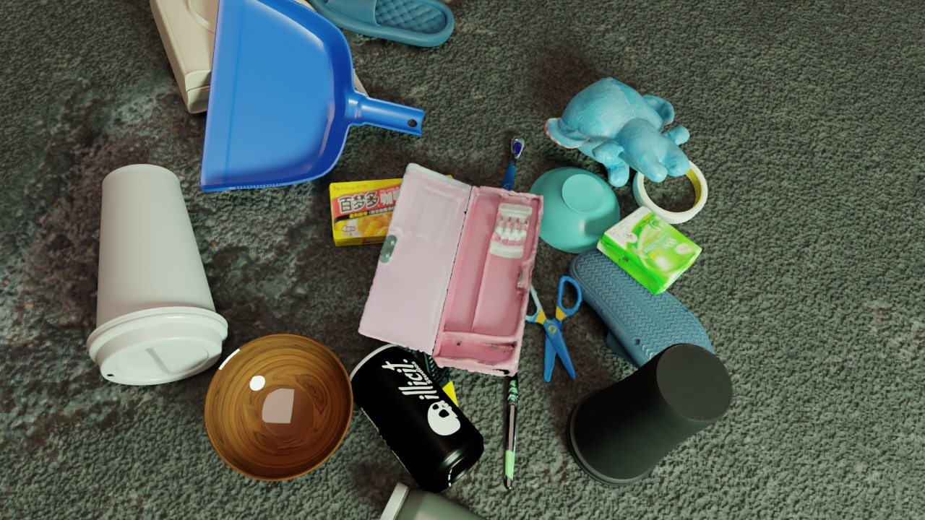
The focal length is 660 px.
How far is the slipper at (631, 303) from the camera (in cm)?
77.9
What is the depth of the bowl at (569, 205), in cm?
82.9
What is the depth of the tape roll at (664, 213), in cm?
86.4
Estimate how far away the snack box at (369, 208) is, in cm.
81.1
